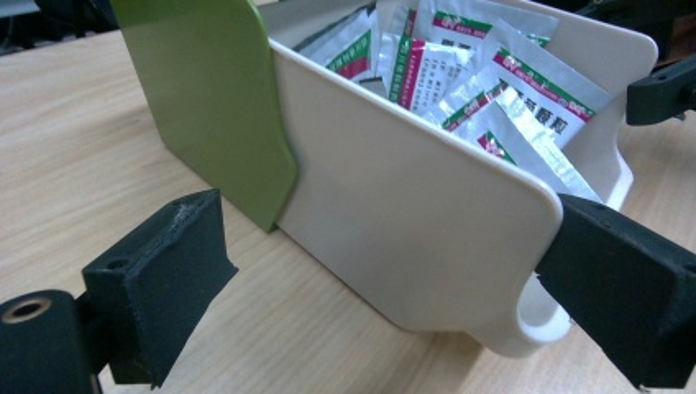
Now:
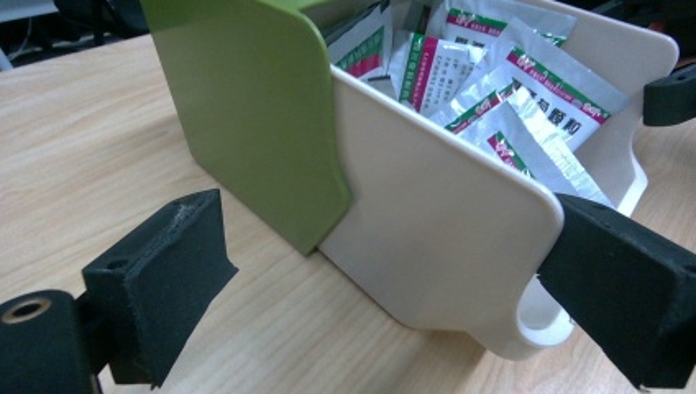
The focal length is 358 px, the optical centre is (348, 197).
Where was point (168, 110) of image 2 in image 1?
[139, 101]
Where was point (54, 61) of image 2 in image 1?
[29, 54]
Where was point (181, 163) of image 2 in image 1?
[152, 149]
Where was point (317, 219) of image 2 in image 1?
[273, 192]
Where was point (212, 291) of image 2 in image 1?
on the gripper
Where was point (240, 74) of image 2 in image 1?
[196, 55]
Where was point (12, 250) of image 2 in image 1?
out of view
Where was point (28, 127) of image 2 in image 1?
out of view
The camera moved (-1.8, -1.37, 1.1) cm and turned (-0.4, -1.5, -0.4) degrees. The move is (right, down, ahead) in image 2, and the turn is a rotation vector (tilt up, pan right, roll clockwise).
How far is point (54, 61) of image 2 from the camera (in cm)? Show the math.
Same point in image 1: (29, 54)
Lens distortion: small
With the camera's turn undone = (29, 54) rotated by (0.4, 1.5, 0.4) degrees = (46, 52)
Shift in y = 52 - 61 = -9 px, too small to triangulate
Depth by eye ≈ 34.7 cm
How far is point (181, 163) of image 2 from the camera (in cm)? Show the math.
Same point in image 1: (152, 149)
Lens distortion: small
With the camera's turn undone = (152, 149) rotated by (0.4, 1.5, 0.4) degrees = (164, 146)
Shift in x = 164 - 181 = -17 px
Pixels from centre = 164 - 348 = -184 px
Depth = (focal length · move right - pixels from centre · move ahead) / shift = (358 · (-1.8) - (-184) · 1.1) / (-17) = (-644.4 - (-202.4)) / (-17) = -442 / (-17) = 26.0 cm
